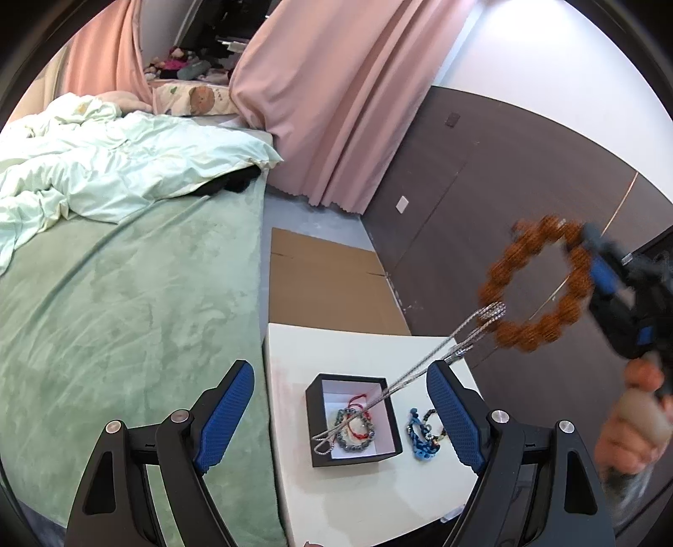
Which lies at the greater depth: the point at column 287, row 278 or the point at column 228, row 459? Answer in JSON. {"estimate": "point at column 287, row 278"}
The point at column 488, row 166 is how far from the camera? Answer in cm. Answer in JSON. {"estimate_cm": 90.0}
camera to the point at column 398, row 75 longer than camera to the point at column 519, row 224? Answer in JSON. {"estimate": true}
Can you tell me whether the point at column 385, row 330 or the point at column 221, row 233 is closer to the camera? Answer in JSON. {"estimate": "point at column 221, row 233"}
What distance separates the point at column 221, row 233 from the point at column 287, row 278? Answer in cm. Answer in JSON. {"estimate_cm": 65.4}
